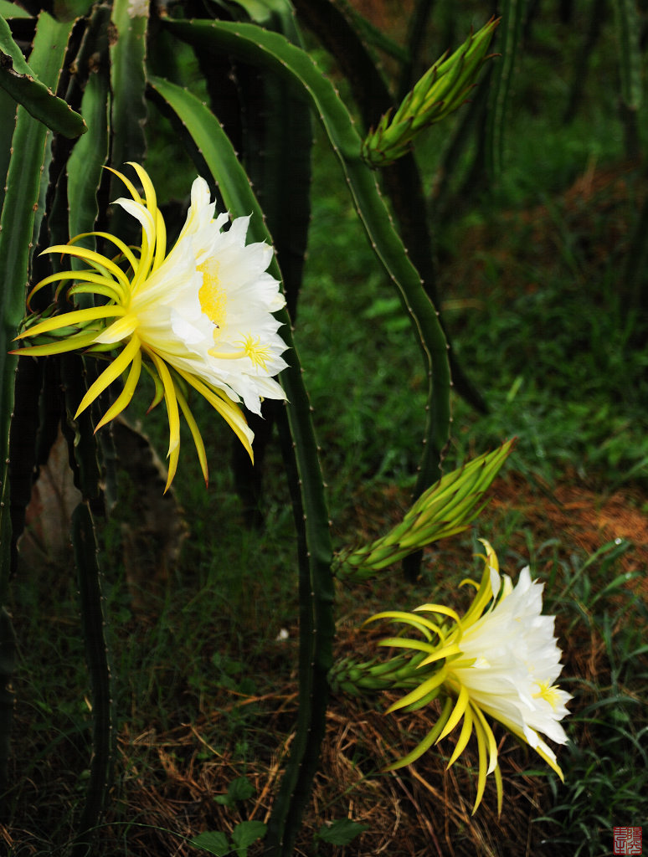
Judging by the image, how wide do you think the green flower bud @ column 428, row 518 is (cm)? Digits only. 4.3
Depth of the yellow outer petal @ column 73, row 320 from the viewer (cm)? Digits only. 91.7
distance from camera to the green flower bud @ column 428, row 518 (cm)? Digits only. 106.8
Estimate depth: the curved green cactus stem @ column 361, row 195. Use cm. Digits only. 115.1
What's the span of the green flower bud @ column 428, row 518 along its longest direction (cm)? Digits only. 20.7
